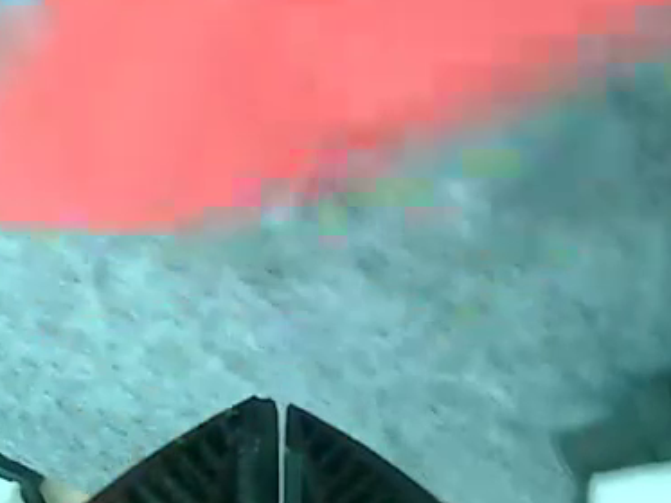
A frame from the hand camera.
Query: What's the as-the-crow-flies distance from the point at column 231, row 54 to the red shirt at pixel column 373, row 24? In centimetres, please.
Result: Approx. 2.6cm
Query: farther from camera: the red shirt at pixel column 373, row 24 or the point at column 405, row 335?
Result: The point at column 405, row 335
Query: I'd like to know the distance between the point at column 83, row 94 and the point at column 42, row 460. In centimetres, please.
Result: Approx. 12.3cm
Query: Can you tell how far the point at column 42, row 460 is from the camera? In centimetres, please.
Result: Approx. 23.1cm
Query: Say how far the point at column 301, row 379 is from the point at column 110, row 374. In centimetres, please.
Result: Approx. 5.0cm
